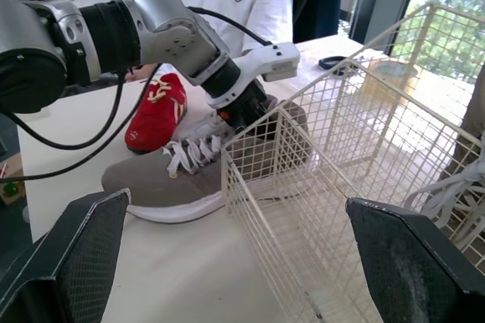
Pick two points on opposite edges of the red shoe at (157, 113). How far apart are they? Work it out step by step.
Physical size ≈ 6.4 cm
Endpoints: (140, 105), (176, 123)
Size in the image = sqrt((176 - 140)^2 + (123 - 105)^2) = 40 px
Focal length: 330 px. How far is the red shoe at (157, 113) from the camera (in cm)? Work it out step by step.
Depth = focal length * physical size / size in the image = 330 * 6.4 / 40 = 52.8 cm
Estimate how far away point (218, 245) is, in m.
0.369
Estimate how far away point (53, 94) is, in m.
0.275
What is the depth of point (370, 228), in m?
0.087
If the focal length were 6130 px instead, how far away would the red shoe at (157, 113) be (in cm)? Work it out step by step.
Depth = focal length * physical size / size in the image = 6130 * 6.4 / 40 = 980.8 cm
